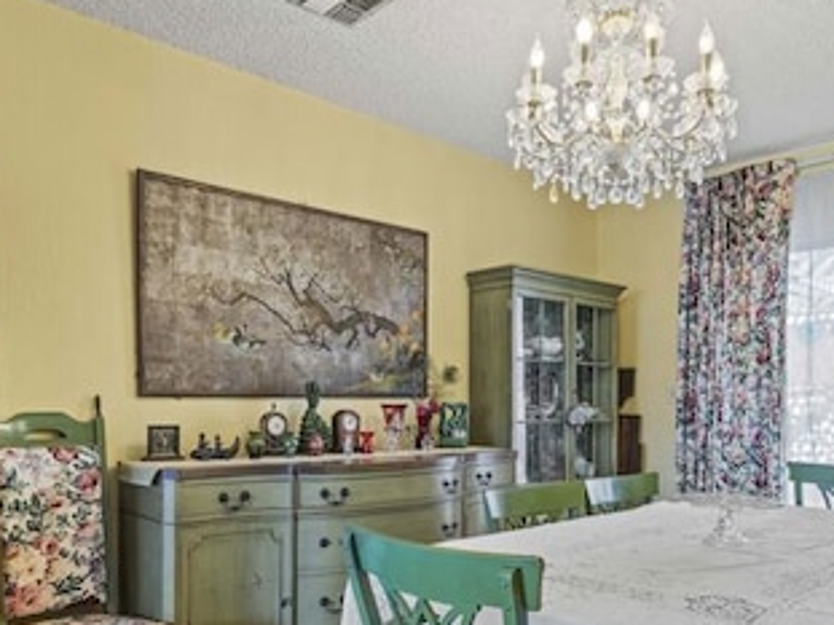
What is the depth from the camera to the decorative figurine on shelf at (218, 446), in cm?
297.1
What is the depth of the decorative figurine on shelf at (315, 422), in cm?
322.9
